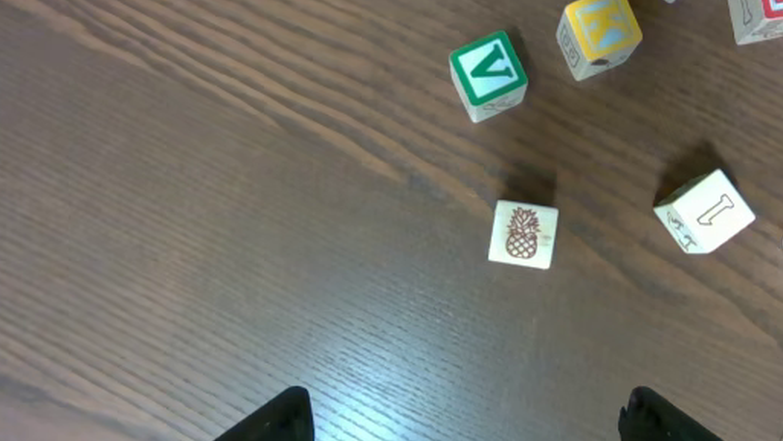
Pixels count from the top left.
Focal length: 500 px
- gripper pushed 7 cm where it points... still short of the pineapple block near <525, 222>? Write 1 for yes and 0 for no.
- 1
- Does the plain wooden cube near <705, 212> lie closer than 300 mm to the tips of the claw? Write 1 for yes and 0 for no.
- 1
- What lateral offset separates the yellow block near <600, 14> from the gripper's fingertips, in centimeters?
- Compared with the fingertips, the yellow block near <600, 14> sits off to the side by 6.7 cm right.
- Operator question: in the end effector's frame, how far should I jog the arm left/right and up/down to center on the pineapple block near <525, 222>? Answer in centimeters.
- To line the gripper up with the pineapple block near <525, 222> in its own frame, it should move 3.1 cm right and 2.4 cm down.
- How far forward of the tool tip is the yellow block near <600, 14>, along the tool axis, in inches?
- The yellow block near <600, 14> lies ahead of the gripper tips, along the gripper axis, by 7.6 in.
